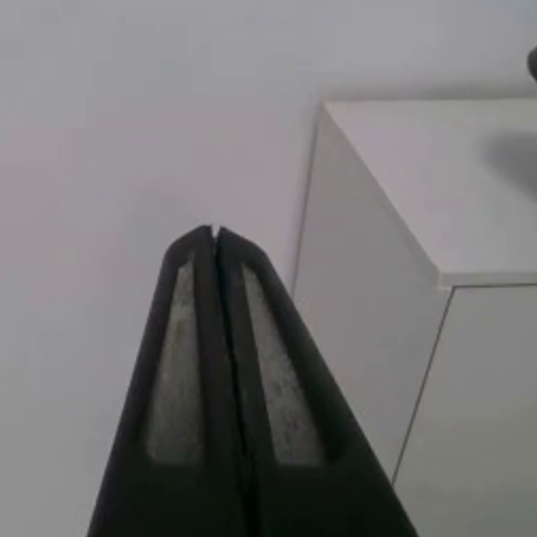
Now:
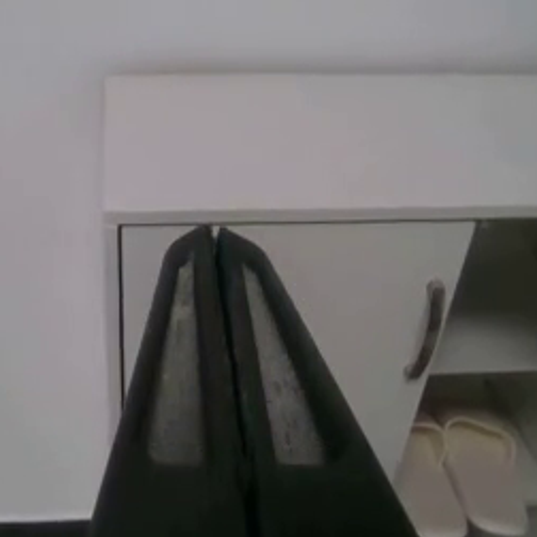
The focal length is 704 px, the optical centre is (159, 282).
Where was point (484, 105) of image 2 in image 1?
out of view
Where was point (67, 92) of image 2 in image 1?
[272, 117]
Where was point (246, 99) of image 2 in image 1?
[492, 126]
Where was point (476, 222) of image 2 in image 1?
out of view
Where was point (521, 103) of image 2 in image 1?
out of view
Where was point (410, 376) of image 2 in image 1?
out of view
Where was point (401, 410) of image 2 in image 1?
out of view
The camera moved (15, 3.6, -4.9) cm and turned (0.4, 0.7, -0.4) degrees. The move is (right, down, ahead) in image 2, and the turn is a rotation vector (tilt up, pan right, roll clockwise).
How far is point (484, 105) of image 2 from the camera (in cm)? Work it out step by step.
In image 1: out of view, so can't triangulate
Depth ≈ 50.9 cm
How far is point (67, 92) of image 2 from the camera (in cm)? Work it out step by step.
In image 1: (272, 117)
Lens distortion: small
Corrected for the turn = (272, 117) rotated by (-0.4, -0.7, 0.4) degrees = (264, 123)
Disparity in x = 264 − 67 = 197 px
Pixels from centre = 264 − 159 = 105 px
Depth = (focal length × move right − pixels from centre × move ahead) / disparity = (704 × 15 − 105 × (-4.9)) / 197 = (10560 − (-514.5)) / 197 = 11074.5 / 197 = 56.2 cm
